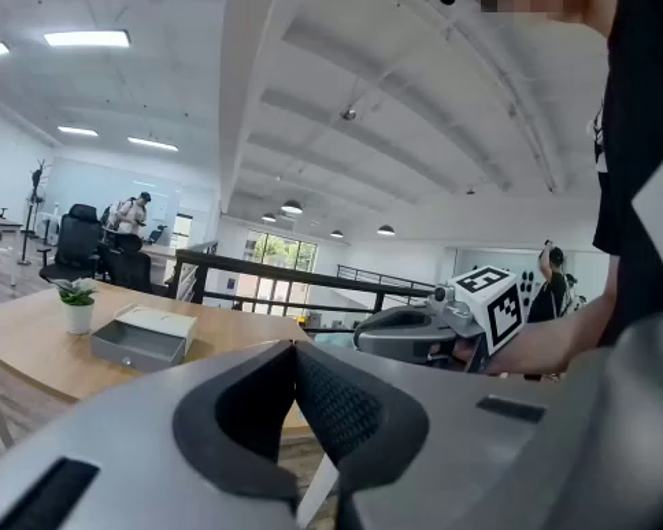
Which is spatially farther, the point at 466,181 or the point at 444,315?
the point at 466,181

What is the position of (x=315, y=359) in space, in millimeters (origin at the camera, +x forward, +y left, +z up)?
(92, 6, -44)

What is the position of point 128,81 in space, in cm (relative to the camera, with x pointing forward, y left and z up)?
(183.8, 374.8, 349.9)

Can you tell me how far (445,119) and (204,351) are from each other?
432.3 cm

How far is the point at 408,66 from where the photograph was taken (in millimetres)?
2033

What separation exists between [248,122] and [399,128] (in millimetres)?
3141

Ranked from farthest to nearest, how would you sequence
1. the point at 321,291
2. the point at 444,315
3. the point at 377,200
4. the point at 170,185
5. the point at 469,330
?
1. the point at 321,291
2. the point at 377,200
3. the point at 170,185
4. the point at 444,315
5. the point at 469,330

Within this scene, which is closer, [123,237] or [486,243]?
[123,237]

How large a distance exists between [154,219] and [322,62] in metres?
5.23

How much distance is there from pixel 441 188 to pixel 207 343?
6359 mm

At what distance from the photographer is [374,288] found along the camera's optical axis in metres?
1.69

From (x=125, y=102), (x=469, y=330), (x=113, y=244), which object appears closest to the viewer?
(x=469, y=330)

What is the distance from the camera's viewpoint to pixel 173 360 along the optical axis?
16.26 inches

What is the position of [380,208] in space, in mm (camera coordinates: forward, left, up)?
(7115, -1735, 1933)

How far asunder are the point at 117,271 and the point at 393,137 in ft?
16.24

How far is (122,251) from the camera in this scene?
1039 millimetres

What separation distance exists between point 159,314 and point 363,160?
5.31m

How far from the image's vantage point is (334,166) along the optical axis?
5.12 m

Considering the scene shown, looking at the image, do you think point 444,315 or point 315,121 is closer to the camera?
point 444,315

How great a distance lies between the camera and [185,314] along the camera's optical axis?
0.80m

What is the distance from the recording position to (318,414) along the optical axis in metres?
0.09

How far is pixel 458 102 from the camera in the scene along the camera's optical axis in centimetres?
246.3

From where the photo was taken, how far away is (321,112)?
3.35m
